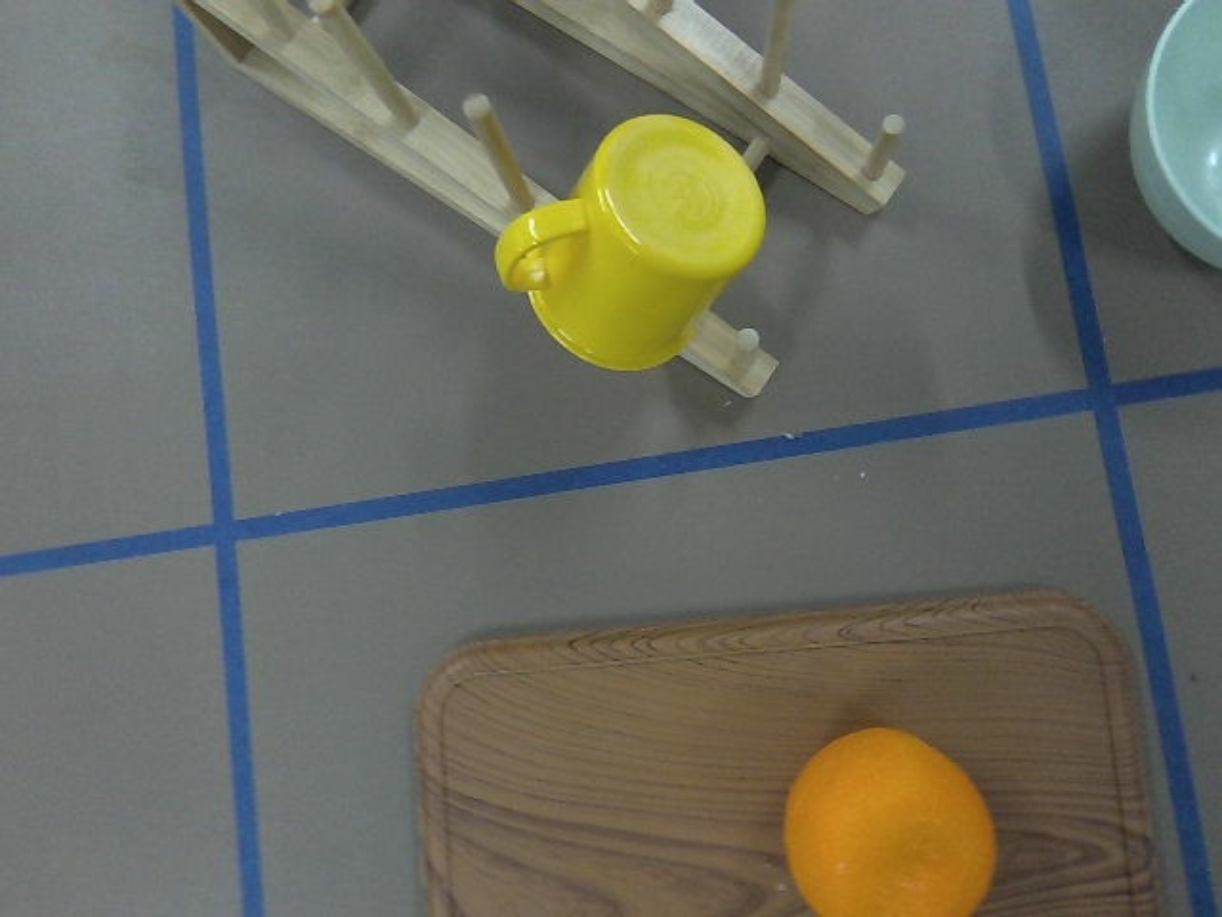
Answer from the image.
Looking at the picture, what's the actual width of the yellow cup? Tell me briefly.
Measured across, the yellow cup comes to 6.3 centimetres.
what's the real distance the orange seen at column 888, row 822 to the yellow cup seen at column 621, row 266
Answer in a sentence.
The orange seen at column 888, row 822 and the yellow cup seen at column 621, row 266 sit about 21.6 centimetres from each other.
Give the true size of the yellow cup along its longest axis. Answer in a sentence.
Based on the photo, the length of the yellow cup is estimated at 9.5 centimetres.
